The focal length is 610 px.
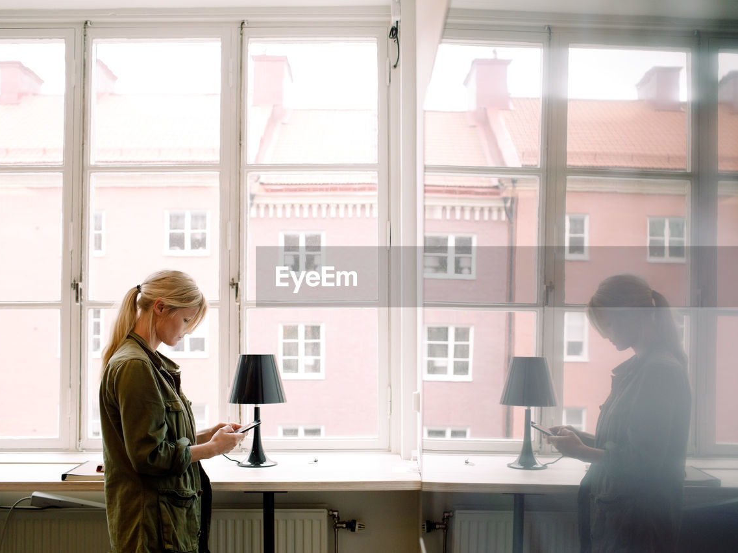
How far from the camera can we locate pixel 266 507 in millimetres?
2493

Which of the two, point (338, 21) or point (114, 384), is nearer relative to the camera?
point (114, 384)

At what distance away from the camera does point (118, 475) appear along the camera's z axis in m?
1.84

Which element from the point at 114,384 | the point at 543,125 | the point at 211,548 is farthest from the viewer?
the point at 211,548

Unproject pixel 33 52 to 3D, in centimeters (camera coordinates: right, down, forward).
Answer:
(-174, -116, 319)

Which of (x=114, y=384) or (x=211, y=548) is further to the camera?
(x=211, y=548)

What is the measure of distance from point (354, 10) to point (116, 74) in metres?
1.27

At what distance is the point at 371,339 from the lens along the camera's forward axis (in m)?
3.09

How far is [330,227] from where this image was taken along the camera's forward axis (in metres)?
3.14

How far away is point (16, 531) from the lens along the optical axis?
2.76 metres

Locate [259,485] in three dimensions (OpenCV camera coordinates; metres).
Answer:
(-0.43, 0.84, 2.44)

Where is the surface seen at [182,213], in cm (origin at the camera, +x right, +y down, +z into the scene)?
(-95, -32, 312)

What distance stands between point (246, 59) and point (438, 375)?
7.77ft

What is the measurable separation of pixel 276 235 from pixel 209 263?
37cm

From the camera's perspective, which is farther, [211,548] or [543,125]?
[211,548]

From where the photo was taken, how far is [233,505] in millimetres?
2770

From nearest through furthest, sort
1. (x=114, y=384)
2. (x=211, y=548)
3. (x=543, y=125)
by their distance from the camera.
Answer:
(x=543, y=125) < (x=114, y=384) < (x=211, y=548)

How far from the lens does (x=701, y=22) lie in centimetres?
20

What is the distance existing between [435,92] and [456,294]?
0.60m

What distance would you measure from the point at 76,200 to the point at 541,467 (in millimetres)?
3122

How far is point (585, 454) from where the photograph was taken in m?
0.33

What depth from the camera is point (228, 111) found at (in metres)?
3.10

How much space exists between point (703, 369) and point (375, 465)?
270cm
